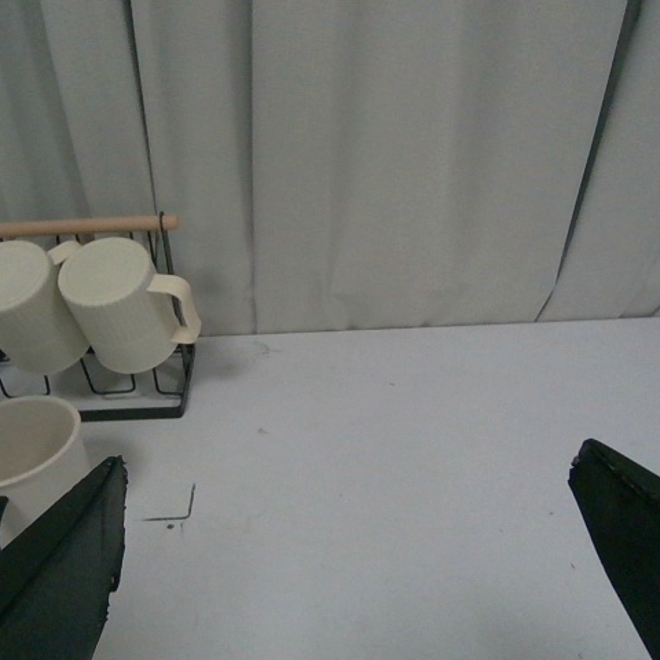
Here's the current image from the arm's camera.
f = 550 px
What is the lateral distance, with direction, from the gripper tips to the cup at (7, 454)? Report lengths in millimeters.
Answer:
218 mm left
what's the forward distance to the cup at (7, 454) from the fingertips along the approach axis
Report lengths in millimeters.
Answer:
237 mm
